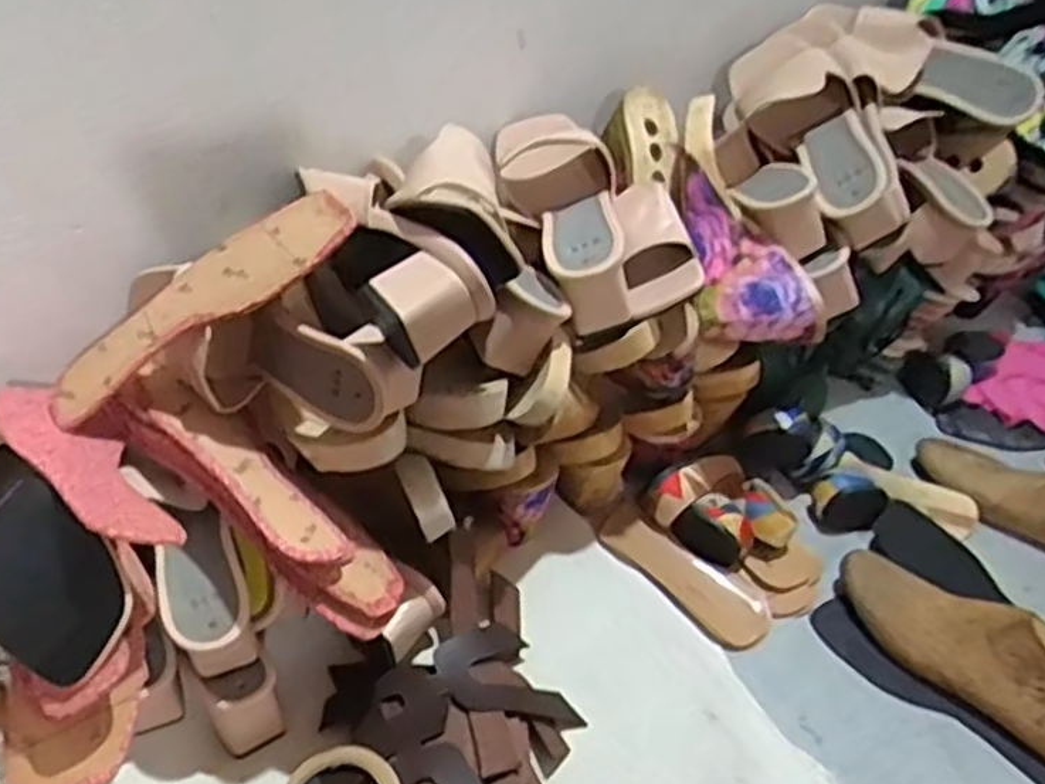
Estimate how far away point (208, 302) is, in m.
0.607
